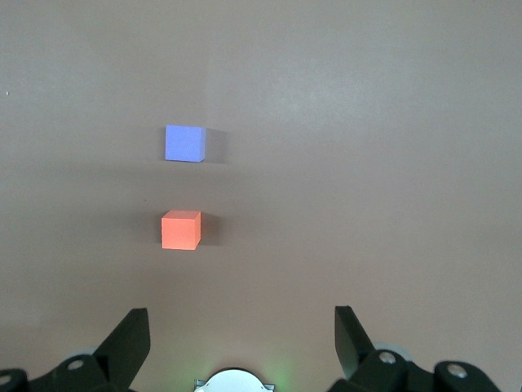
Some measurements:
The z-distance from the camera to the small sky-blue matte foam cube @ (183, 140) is 21 inches.
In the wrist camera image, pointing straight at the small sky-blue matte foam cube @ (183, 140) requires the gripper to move up.
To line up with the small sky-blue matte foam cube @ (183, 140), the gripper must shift left.
